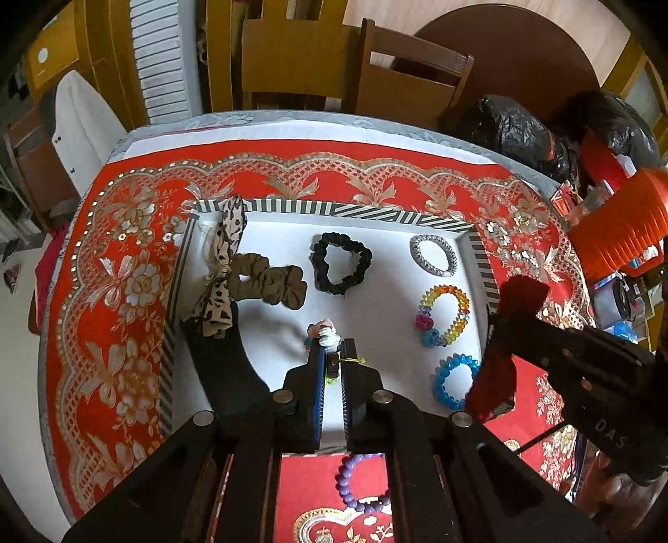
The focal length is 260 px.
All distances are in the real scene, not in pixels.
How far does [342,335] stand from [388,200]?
19.0 cm

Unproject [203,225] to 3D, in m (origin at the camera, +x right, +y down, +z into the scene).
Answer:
(-0.142, -0.060, 0.248)

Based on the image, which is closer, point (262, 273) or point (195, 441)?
point (195, 441)

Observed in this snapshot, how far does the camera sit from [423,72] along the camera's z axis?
648mm

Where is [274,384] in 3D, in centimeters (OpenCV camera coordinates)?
(-5.2, 9.0, 20.6)

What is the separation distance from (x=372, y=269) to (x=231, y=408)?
191 mm

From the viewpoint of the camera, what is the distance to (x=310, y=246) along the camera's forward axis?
0.268 metres

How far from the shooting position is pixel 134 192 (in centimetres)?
26.0

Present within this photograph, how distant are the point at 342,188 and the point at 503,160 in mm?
466

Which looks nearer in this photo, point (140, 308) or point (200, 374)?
point (200, 374)

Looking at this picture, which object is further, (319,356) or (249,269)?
(249,269)

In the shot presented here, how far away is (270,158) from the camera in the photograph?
0.322m

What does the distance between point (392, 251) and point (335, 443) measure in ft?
0.680

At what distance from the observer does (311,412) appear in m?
0.076

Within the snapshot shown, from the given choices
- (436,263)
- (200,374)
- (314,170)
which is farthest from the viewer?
(314,170)

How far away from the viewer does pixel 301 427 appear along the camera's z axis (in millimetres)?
70

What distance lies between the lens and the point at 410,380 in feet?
0.746

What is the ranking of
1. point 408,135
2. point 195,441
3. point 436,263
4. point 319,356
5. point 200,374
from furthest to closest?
point 408,135 > point 436,263 > point 200,374 > point 319,356 > point 195,441

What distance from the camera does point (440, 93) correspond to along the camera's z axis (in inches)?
24.90

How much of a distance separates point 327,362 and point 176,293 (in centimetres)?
16.0

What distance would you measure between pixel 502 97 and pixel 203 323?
92.4cm

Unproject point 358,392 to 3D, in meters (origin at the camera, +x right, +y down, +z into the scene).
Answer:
(0.008, 0.040, 0.085)

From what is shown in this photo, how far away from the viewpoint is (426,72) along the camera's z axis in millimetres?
637
